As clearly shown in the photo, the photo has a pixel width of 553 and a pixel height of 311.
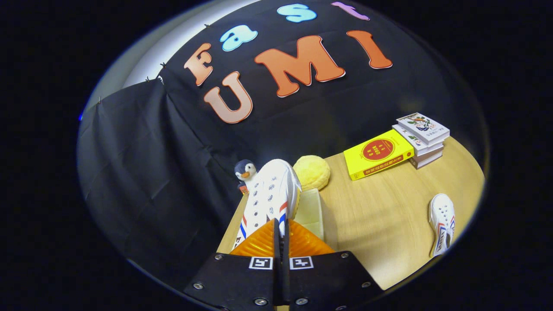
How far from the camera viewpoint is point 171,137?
814mm

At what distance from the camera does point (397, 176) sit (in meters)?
0.361

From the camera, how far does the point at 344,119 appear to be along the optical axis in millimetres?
624

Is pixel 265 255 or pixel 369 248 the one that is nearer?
pixel 265 255

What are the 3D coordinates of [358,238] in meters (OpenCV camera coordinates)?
(0.196, 0.226, 0.269)

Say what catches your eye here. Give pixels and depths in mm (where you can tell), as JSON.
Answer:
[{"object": "yellow plush ball", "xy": [312, 172], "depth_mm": 476}, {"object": "white shoe", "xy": [270, 194]}, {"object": "toy penguin", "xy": [245, 172], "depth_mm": 604}, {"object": "wooden table", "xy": [380, 207], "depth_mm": 313}, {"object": "yellow book", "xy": [378, 153], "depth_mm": 430}, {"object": "storage box", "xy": [312, 211], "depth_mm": 257}]

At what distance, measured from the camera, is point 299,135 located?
0.741 meters

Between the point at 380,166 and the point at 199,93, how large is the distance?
108.0 cm

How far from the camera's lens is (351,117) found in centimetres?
60.9

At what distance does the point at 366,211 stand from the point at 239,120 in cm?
79.7

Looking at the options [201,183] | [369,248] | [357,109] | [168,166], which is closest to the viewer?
[369,248]

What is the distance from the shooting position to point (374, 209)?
0.321m

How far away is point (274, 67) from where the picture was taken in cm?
53.5

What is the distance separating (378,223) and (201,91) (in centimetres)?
114.1

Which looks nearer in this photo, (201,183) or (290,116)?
(290,116)

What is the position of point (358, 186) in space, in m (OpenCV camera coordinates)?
(0.269, 0.100, 0.433)

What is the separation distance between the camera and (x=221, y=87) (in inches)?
26.13

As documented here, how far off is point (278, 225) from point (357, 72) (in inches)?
28.79
